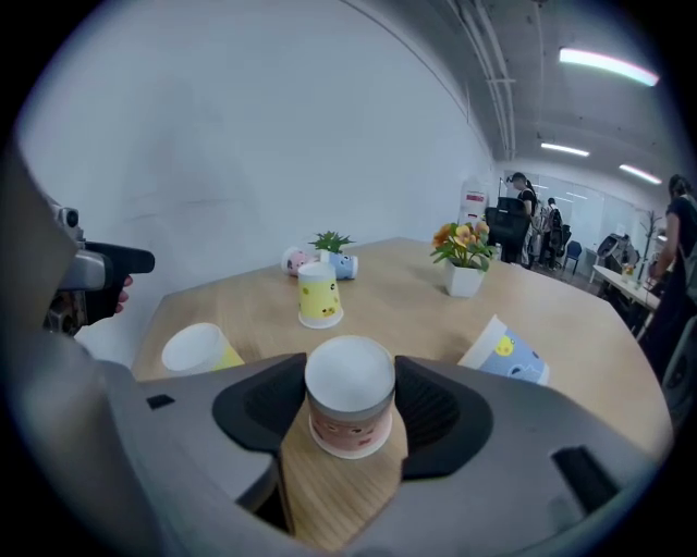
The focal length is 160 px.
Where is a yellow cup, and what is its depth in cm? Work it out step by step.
Location: (318, 288)
Opposite edges: (300, 295), (338, 295)
Apparent span = 338 − 300 = 38 px
Actual span ≈ 5.5 cm
Depth = focal length × actual span / apparent span = 160 × 5.5 / 38 = 23.2 cm
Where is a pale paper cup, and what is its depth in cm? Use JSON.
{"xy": [350, 372], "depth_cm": 8.8}
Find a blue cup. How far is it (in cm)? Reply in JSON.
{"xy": [344, 263], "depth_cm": 35.9}
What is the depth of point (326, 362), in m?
0.092
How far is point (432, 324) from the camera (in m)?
0.236
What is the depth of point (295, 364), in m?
0.085
